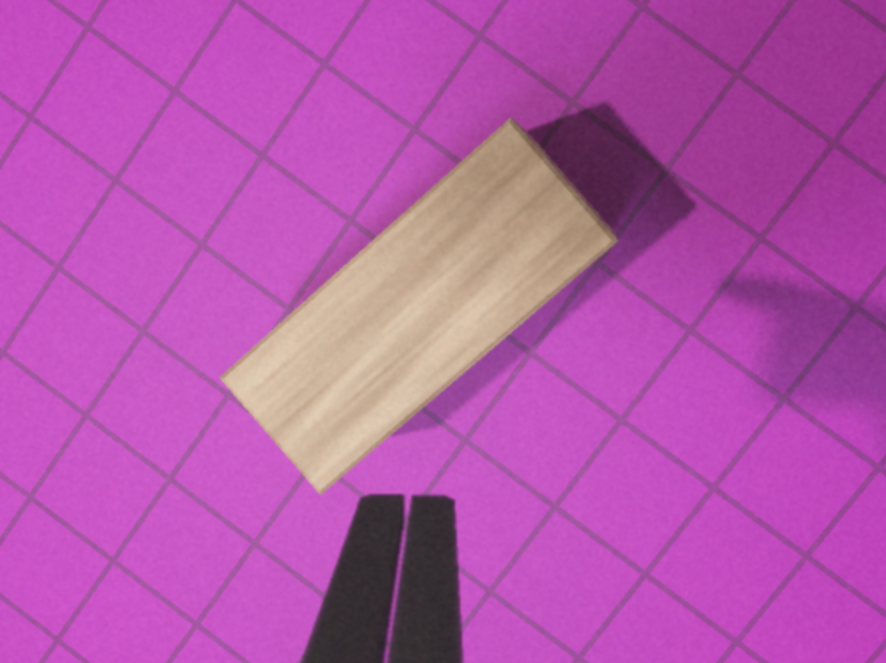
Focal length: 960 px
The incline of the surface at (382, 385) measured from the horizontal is 0 degrees.
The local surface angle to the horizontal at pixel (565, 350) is 0 degrees.
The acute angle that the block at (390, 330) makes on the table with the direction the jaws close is 42 degrees.
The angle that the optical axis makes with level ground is 78 degrees.
